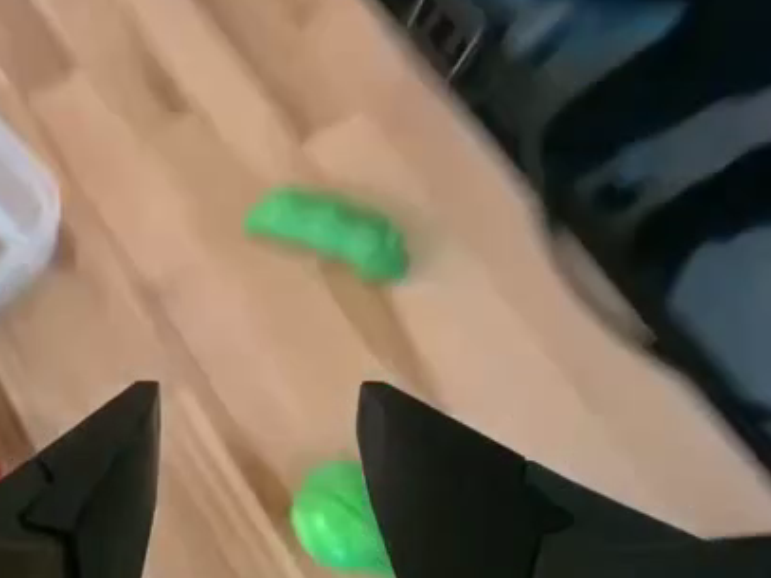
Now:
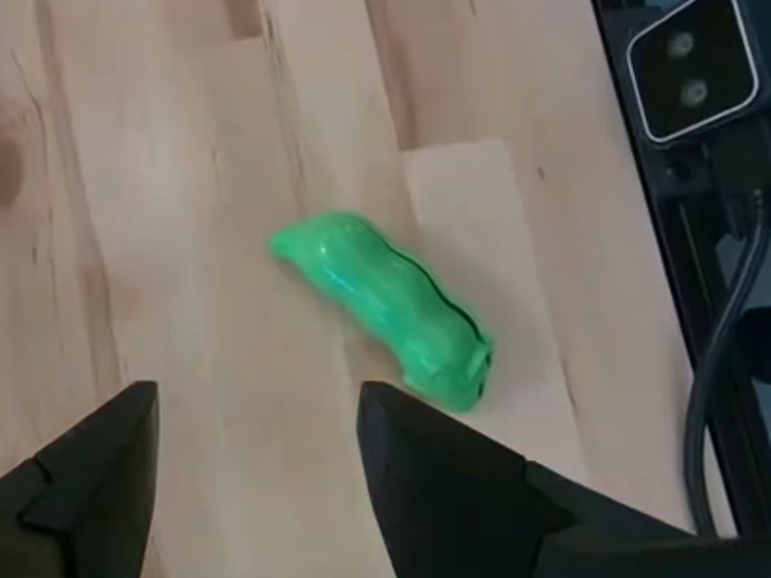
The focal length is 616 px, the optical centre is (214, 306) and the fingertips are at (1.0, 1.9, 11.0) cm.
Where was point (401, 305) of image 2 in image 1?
[333, 224]
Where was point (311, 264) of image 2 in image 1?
[273, 224]
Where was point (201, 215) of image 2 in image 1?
[194, 226]
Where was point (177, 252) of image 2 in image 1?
[187, 253]
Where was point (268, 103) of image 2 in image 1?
[208, 145]
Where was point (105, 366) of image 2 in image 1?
[171, 342]
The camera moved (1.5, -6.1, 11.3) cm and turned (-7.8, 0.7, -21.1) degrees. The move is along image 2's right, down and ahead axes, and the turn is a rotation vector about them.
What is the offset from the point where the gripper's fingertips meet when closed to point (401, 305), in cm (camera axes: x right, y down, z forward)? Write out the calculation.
Match in image 1: (333, 224)
Lens distortion: small
Without the rotation = (333, 224) rotated by (7.8, -0.7, 21.1) degrees = (365, 187)
Shift in y = 187 − 305 = -118 px
Pixels from centre = 187 − 306 = -119 px
Depth = (focal length × move down − pixels from centre × move ahead) ÷ shift = (616 × (-6.1) − (-119) × 11.3) ÷ (-118) = (-3757.6 − (-1344.7)) ÷ (-118) = -2412.9 ÷ (-118) = 20.4 cm
Right of the camera = (x − centre x) × depth ÷ focal length = (401 − 214) × 20.4 ÷ 616 = 6.2 cm
Down from the camera = (y − centre y) × depth ÷ focal length = (305 − 306) × 20.4 ÷ 616 = 0.0 cm
Offset = (right, down, depth) − fingertips = (6.2, 0.0, 20.4) − (1.0, 1.9, 11.0) = (5.2, -1.9, 9.4) cm
Between the fingers? no
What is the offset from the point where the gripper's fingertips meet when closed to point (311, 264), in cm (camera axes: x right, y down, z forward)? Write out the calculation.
Match in image 1: (273, 224)
Lens distortion: small
Without the rotation = (273, 224) rotated by (7.8, -0.7, 21.1) degrees = (309, 165)
Shift in y = 165 − 264 = -99 px
Pixels from centre = 165 − 306 = -141 px
Depth = (focal length × move down − pixels from centre × move ahead) ÷ shift = (616 × (-6.1) − (-141) × 11.3) ÷ (-99) = (-3757.6 − (-1593.3)) ÷ (-99) = -2164.3 ÷ (-99) = 21.9 cm
Right of the camera = (x − centre x) × depth ÷ focal length = (311 − 214) × 21.9 ÷ 616 = 3.4 cm
Down from the camera = (y − centre y) × depth ÷ focal length = (264 − 306) × 21.9 ÷ 616 = -1.5 cm
Offset = (right, down, depth) − fingertips = (3.4, -1.5, 21.9) − (1.0, 1.9, 11.0) = (2.4, -3.4, 10.9) cm
Between the fingers? no
